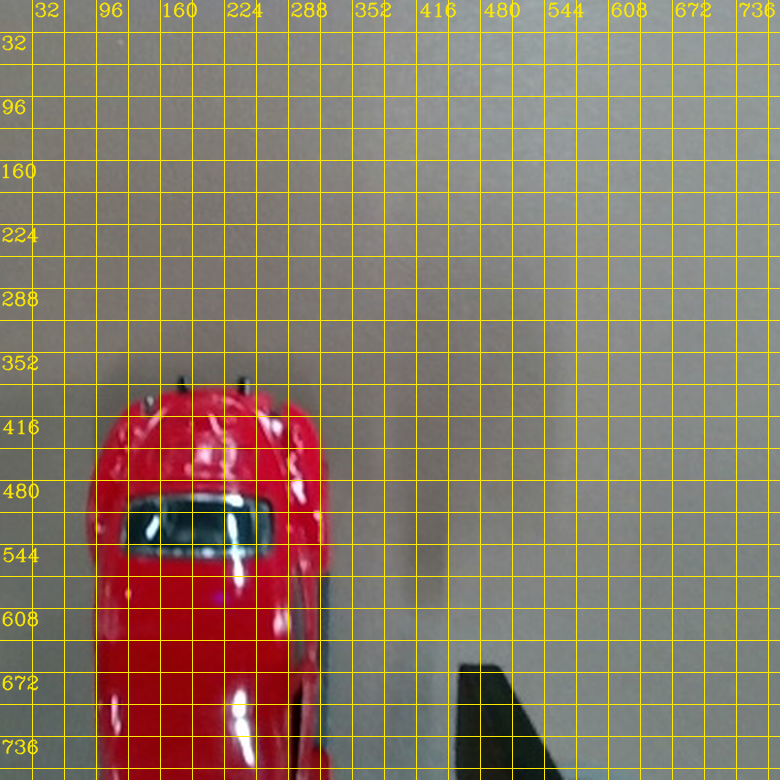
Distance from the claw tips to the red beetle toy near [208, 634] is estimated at 3.9 cm.
